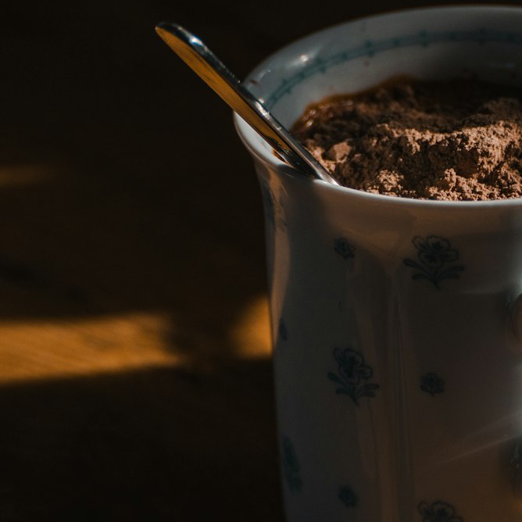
Distance of the metal spoon from the lens? Say it as you would aloud.
forty-one centimetres
When you look at this photo, can you tell me which of the two, the white ceramic mug or point (28, 487), is positioned farther away from the camera that took it?
point (28, 487)
Estimate depth: point (521, 274). Say it as you would aloud.
forty centimetres
what is distance between the metal spoon at (240, 98) and the white ceramic mug at (477, 322)
Say it as you would aloud.
six centimetres
